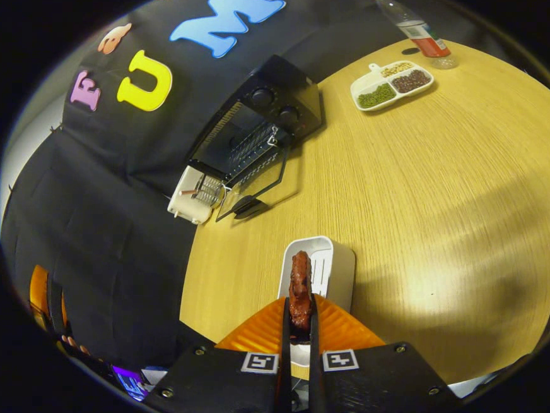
Tell me which of the oven at (260,130) and the desk at (427,190) is more distant from the lens. Answer: The oven.
From the camera, how far is point (258,95)? Round it. Answer: 29 centimeters.
What's nearer the camera in this picture, point (250,170) or point (126,251)? Answer: Point (250,170).
What's the distance from my viewpoint to point (297,80)? Round it. Answer: 35 centimeters.
So how far away from us is point (292,203) in this picture? Round it. Answer: 32 centimeters.
What's the depth of point (407,174) in this frame? Round it. Answer: 18 centimeters.
Estimate the distance that separates the oven at (260,130) and the desk at (427,190). Round it. Answer: 45 centimeters.
